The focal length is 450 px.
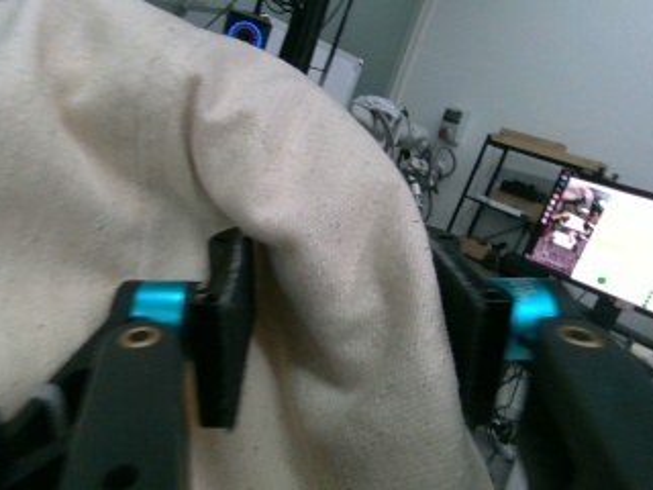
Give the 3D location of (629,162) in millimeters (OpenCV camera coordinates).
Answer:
(1761, -484, 2758)

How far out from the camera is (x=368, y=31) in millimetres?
3257

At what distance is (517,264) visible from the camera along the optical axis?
2999 millimetres

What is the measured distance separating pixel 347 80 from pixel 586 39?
1634mm

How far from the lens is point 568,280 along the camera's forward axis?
5.394 feet

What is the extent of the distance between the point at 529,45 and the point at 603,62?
1.544ft

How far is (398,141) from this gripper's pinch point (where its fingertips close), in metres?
3.317

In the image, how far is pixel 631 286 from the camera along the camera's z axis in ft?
5.042

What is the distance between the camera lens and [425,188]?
3283 mm

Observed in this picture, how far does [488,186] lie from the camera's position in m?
3.366

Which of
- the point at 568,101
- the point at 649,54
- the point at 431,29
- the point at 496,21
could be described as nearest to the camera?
the point at 649,54

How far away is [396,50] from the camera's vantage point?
11.846 ft

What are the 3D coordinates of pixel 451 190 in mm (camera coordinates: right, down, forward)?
(941, -411, 3468)

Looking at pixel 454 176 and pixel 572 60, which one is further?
pixel 454 176

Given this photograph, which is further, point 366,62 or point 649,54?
point 366,62

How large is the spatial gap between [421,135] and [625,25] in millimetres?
1331

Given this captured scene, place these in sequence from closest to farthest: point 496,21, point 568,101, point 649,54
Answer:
point 649,54
point 568,101
point 496,21

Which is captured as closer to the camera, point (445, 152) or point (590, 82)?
point (590, 82)

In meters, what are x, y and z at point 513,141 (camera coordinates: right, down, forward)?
(1.224, -0.682, 3.052)

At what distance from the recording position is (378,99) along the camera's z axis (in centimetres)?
305.8

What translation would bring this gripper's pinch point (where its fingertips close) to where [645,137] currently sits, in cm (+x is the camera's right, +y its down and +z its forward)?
(182.0, -62.1, 259.8)

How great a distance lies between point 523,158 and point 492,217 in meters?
0.464

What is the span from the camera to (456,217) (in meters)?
3.242

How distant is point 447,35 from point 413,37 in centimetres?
28.6

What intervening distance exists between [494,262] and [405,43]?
1893 millimetres
